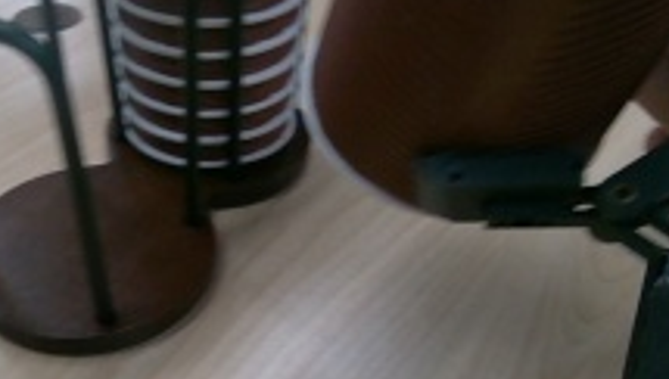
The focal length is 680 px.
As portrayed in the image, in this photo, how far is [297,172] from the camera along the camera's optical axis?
34.0cm

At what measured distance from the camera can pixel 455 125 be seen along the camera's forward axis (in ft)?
0.58

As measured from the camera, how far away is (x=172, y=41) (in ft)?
0.90

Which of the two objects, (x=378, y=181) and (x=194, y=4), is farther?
(x=194, y=4)

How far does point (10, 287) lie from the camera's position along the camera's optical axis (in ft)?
0.81

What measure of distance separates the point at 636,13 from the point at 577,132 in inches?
1.28

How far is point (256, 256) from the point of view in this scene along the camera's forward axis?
0.972ft

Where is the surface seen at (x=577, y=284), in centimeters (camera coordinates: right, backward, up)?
(10.2, -30.7, -4.2)

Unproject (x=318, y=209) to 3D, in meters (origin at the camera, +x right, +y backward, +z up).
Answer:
(-0.009, -0.328, -0.010)

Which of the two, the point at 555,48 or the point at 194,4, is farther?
the point at 194,4

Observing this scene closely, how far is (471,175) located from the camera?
0.17m

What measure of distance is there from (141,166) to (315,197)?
86mm

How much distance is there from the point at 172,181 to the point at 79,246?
0.192ft

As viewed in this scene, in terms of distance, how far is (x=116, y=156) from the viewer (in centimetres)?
32.2

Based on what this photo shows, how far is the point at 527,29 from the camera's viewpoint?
0.516 ft

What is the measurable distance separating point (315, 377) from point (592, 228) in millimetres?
117

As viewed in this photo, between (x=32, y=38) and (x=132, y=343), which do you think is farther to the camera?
(x=132, y=343)

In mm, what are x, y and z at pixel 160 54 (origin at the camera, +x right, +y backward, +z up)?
(-73, -280, 56)

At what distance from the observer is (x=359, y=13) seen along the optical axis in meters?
0.18

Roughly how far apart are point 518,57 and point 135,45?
0.18m

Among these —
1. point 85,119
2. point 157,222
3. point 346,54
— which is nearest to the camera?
point 346,54

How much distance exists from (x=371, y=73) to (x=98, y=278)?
0.12m

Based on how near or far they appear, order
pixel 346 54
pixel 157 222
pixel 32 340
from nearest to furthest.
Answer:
1. pixel 346 54
2. pixel 32 340
3. pixel 157 222
